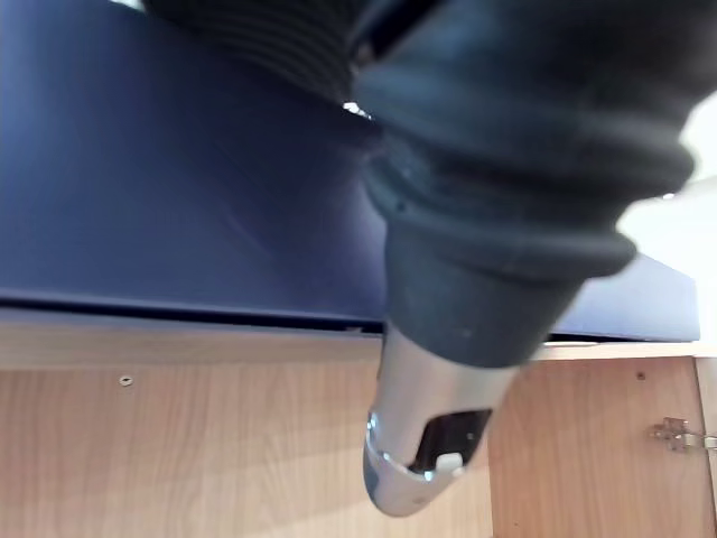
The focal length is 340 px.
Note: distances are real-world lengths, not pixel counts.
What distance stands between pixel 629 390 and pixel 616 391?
0.055 feet

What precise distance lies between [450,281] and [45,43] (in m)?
0.081

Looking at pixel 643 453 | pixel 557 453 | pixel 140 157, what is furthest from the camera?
pixel 557 453

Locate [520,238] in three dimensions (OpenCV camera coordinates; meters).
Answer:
(0.024, -0.007, 0.054)

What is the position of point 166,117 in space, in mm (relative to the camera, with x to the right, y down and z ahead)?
(-38, -30, 64)

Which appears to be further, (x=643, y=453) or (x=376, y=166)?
(x=643, y=453)

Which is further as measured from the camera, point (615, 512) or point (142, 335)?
point (615, 512)

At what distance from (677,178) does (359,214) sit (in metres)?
0.059

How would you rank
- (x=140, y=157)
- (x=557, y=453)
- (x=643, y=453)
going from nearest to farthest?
(x=140, y=157), (x=643, y=453), (x=557, y=453)

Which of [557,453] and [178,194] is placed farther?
[557,453]

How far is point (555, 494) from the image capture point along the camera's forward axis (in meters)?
0.591

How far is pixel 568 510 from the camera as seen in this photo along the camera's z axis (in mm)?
571

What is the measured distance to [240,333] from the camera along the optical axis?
6.8cm

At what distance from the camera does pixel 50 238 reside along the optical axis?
0.164ft

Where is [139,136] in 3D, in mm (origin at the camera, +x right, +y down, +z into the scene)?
(-41, -25, 60)

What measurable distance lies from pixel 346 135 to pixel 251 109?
0.024 m

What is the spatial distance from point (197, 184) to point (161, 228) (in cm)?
1.1

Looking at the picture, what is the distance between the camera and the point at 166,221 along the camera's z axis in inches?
2.34

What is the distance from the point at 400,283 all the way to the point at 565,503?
2.330 ft

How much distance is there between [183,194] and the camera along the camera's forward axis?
2.45 inches

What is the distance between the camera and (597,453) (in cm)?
54.9

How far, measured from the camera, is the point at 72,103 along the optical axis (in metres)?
0.055

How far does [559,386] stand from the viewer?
1.985 ft
